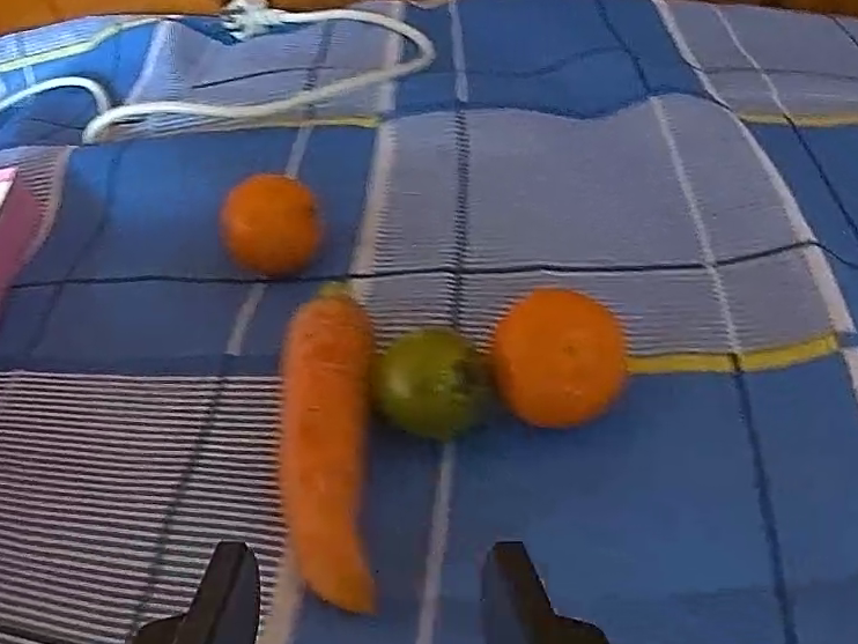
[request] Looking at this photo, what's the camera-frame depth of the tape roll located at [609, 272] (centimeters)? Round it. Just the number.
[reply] not in this picture
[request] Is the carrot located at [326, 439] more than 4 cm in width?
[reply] no
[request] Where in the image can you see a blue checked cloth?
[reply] [786, 487]
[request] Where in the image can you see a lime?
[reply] [430, 383]
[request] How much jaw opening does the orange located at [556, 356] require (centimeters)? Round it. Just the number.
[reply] 4
